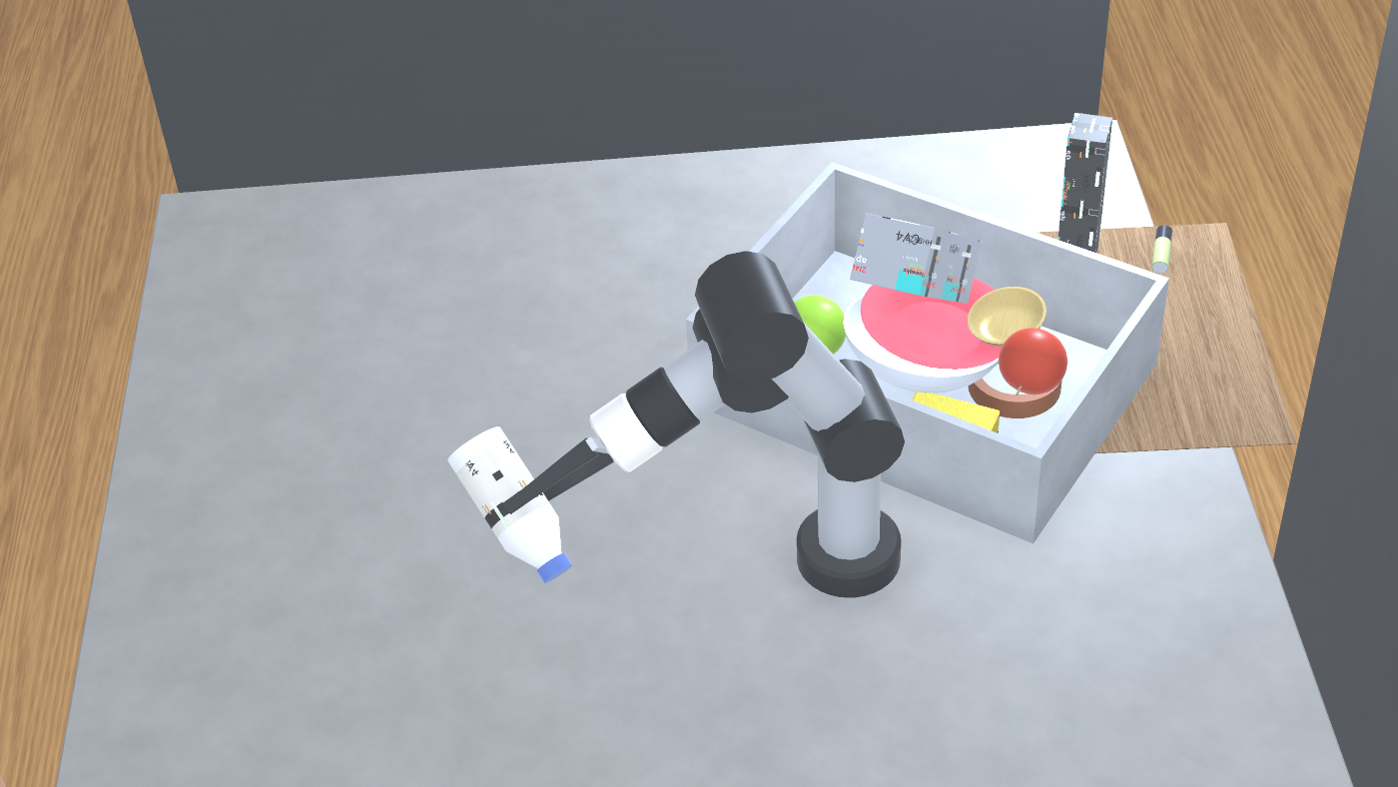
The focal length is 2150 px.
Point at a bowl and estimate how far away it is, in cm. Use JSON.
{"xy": [1006, 314], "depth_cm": 224.1}
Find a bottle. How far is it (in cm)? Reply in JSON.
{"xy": [496, 484], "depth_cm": 191.3}
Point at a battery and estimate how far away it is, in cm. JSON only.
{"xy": [1161, 249], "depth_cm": 240.4}
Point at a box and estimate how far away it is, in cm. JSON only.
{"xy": [1084, 181], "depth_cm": 232.3}
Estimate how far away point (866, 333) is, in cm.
227.5
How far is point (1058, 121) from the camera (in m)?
2.764
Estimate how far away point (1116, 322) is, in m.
2.278
